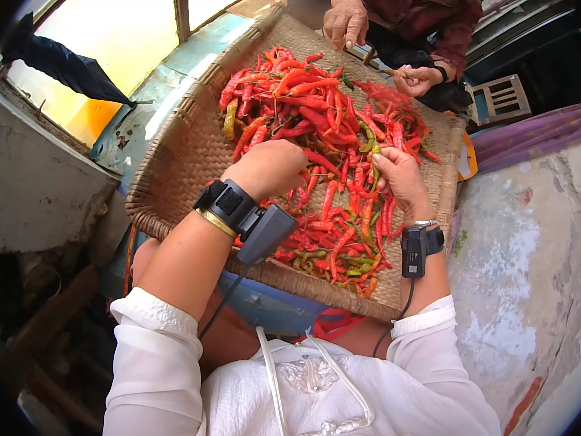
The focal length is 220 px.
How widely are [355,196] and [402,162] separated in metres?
0.148

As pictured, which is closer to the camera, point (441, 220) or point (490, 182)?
point (441, 220)

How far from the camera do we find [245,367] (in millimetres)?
238

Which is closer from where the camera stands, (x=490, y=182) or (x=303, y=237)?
(x=303, y=237)

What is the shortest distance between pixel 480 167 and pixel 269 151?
89.9 cm

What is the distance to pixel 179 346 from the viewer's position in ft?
0.564

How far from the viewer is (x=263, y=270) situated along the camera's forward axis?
0.944 feet

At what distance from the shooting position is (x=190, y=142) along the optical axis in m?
0.313

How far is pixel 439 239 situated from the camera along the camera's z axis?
270 millimetres

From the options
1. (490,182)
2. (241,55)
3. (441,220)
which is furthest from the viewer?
(490,182)

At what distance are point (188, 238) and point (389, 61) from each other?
807 mm

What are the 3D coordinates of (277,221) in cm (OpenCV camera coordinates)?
(-1.3, 0.3, 21.9)

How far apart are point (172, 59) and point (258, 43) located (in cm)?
58.2

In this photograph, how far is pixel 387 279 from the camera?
17.33 inches

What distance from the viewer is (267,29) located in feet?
1.243

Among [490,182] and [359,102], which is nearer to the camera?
[359,102]

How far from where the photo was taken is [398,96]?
467mm

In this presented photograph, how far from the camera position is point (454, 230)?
69.8 cm

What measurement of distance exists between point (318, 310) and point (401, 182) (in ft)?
1.928

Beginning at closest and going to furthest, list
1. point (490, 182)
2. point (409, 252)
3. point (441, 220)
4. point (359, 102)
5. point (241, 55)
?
1. point (409, 252)
2. point (241, 55)
3. point (441, 220)
4. point (359, 102)
5. point (490, 182)

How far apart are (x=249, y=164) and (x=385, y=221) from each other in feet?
1.152

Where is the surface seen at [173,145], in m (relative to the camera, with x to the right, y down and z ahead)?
(-0.166, -0.100, 0.273)

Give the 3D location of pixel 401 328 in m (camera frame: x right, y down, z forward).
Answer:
(0.167, 0.170, 0.281)
